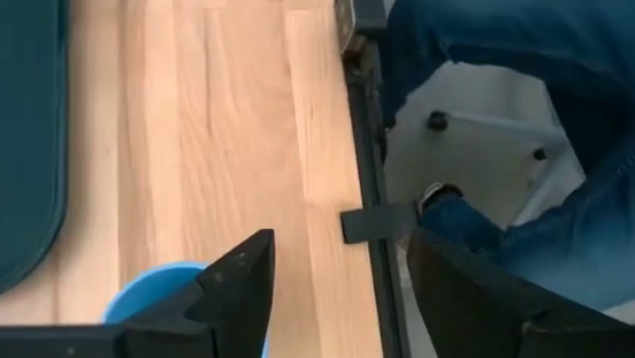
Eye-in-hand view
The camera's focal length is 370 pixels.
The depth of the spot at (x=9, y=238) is 26.9 centimetres.
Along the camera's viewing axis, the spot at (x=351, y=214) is 29.1 centimetres out.
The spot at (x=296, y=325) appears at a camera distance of 27.8 centimetres.
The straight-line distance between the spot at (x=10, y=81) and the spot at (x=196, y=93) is 14.8 centimetres.
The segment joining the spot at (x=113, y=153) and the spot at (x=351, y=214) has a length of 19.4 centimetres.
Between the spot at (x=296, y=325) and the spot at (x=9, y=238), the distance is 22.3 centimetres.
